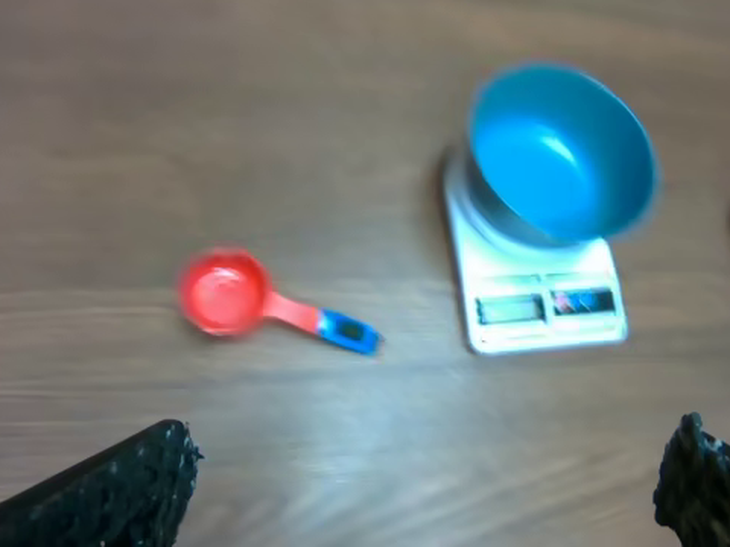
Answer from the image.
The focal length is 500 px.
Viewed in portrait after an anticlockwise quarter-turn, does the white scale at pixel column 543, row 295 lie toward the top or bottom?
top
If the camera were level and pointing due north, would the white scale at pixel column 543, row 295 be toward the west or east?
east
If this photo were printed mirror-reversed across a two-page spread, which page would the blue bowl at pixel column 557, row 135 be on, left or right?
left
